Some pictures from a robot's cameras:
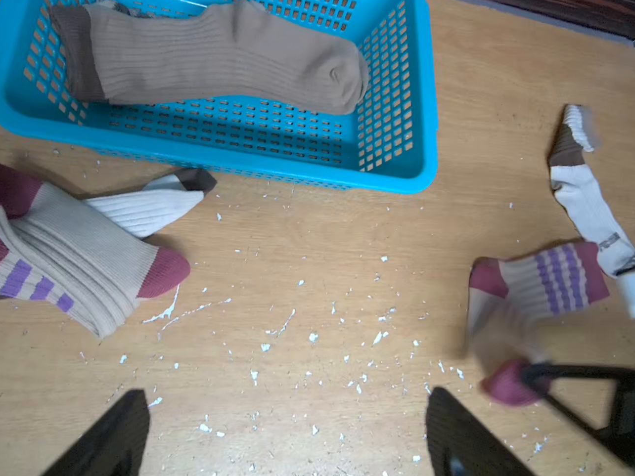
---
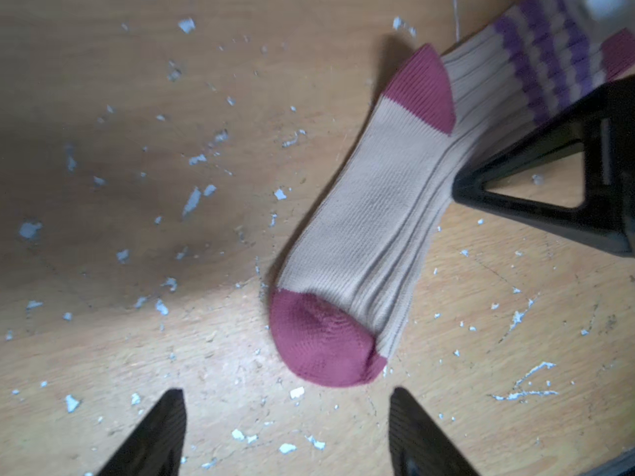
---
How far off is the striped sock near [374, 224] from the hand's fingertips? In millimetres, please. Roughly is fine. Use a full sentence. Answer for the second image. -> The striped sock near [374, 224] sits 120 mm from the gripper's fingertips.
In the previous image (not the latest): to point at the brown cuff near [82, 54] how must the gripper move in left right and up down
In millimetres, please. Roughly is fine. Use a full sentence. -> To line the gripper up with the brown cuff near [82, 54], it should move 162 mm left and 74 mm up.
